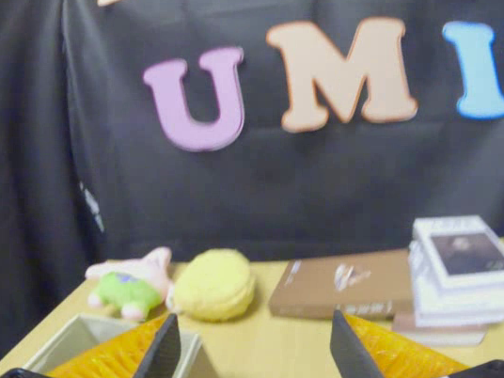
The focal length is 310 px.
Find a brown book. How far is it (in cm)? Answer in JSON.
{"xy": [352, 283], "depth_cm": 51.4}
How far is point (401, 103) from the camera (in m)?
0.71
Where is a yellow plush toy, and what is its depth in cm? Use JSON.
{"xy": [210, 295], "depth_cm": 51.7}
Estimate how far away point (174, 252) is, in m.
0.99
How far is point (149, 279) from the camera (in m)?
0.59
